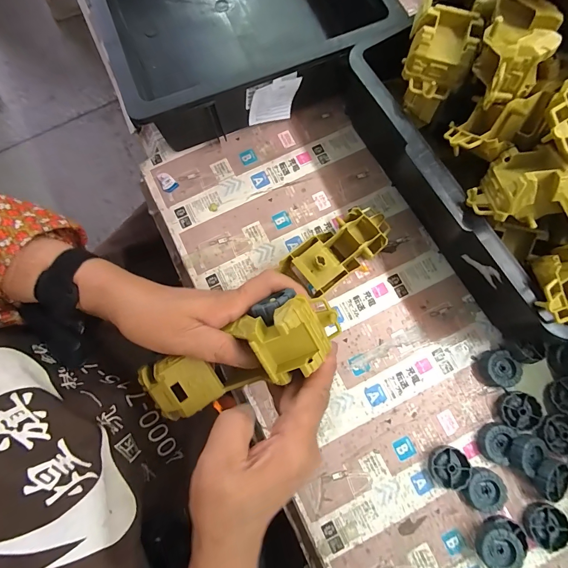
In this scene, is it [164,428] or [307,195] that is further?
[307,195]

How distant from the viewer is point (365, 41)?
0.348 meters

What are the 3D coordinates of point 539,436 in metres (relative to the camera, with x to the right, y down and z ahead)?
(0.258, 0.154, 0.345)

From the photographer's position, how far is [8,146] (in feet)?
4.382

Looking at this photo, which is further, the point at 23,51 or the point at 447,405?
the point at 23,51

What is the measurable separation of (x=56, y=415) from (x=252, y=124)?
0.367 metres

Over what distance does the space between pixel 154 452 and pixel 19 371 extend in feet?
0.459

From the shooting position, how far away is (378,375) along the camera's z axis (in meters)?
0.374

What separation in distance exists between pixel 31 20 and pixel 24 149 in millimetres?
632

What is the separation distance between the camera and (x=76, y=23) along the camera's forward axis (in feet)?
4.783

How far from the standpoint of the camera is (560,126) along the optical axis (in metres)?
0.243

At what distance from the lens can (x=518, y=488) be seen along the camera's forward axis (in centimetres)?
34.7

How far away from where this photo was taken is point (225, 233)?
0.411 m

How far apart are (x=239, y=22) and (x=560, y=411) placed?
0.632m

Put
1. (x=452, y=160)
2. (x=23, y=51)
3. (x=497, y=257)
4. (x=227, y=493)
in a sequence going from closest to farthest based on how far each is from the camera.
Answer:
(x=227, y=493) < (x=497, y=257) < (x=452, y=160) < (x=23, y=51)

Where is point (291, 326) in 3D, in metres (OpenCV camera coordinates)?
(0.006, 0.030, 0.241)

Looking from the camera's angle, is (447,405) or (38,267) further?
(447,405)

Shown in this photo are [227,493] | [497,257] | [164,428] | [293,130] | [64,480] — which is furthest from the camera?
[293,130]

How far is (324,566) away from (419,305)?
0.282 metres

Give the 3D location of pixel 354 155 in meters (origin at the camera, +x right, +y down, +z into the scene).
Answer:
(0.089, -0.163, 0.432)

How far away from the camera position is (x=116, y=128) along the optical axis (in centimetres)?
131.8

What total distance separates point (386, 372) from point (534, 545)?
0.212 meters

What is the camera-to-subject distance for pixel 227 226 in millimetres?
413
